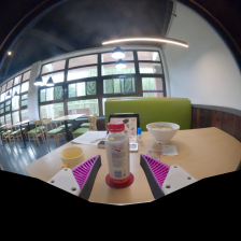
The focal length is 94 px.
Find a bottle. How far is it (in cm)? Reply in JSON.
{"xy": [117, 153], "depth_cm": 19.5}
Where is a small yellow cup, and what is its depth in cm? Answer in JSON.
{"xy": [72, 155], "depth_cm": 29.4}
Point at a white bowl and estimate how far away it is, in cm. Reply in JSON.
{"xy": [163, 132], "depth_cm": 42.1}
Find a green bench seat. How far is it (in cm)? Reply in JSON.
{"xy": [151, 111], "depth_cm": 123.3}
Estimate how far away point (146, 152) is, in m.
0.410
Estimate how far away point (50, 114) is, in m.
2.870
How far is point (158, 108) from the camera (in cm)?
120.6
